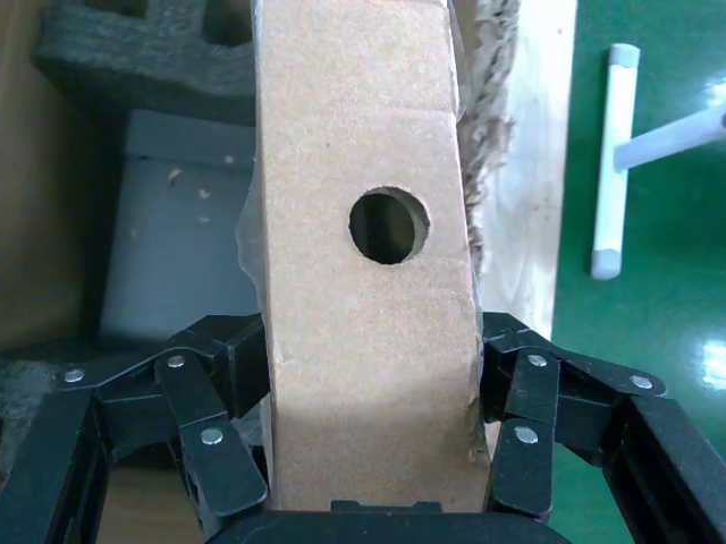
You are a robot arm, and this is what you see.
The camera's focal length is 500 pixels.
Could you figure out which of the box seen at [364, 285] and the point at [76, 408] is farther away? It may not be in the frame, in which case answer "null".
The box seen at [364, 285] is further away.
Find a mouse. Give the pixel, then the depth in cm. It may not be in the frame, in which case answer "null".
null
